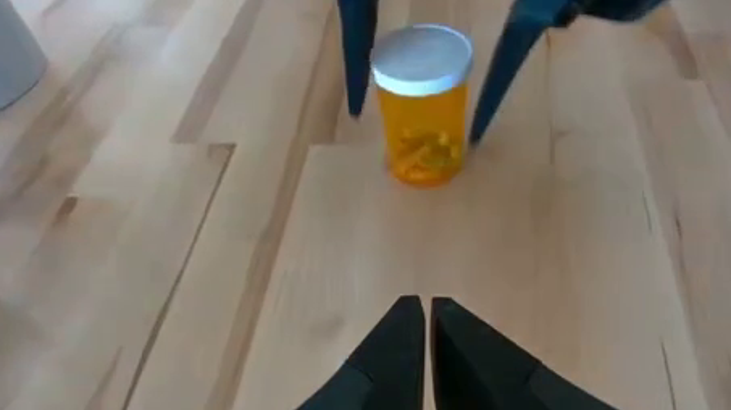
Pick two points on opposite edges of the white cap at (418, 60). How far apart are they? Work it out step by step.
Actual size: about 4.3 cm
Edges: (371, 60), (472, 60)
Apparent size = 472 - 371 = 101 px
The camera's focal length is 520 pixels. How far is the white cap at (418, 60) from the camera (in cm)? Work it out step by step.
Distance = focal length * actual size / apparent size = 520 * 4.3 / 101 = 22.1 cm
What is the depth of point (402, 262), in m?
0.239
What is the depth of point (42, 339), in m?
0.231
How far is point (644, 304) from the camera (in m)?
0.215
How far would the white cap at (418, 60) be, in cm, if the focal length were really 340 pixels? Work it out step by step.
Distance = focal length * actual size / apparent size = 340 * 4.3 / 101 = 14.5 cm
